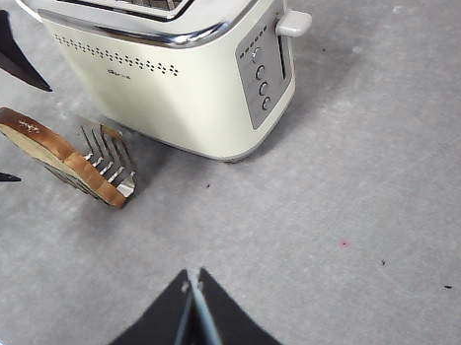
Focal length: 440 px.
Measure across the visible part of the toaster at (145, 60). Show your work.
Physical size ≈ 24.2 cm
Edges: (67, 60), (292, 60)
Apparent size = 292 - 67 = 225 px
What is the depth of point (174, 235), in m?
0.473
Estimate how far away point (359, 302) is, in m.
0.385
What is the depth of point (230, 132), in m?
0.450
